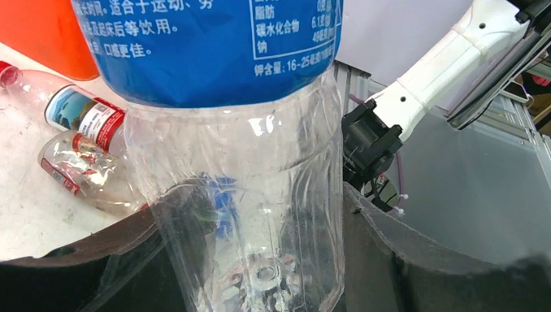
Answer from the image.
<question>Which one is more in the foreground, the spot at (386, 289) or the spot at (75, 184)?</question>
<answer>The nearer to the camera, of the spot at (386, 289) and the spot at (75, 184), is the spot at (386, 289).</answer>
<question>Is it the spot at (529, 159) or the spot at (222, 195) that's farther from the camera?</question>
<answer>Measured from the camera, the farther of the spot at (529, 159) and the spot at (222, 195) is the spot at (529, 159).</answer>
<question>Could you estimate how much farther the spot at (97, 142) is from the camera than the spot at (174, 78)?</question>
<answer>Measured from the camera, the spot at (97, 142) sits behind the spot at (174, 78) by 14.5 in.</answer>
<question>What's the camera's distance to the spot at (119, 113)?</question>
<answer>The spot at (119, 113) is at a depth of 17.8 in.</answer>
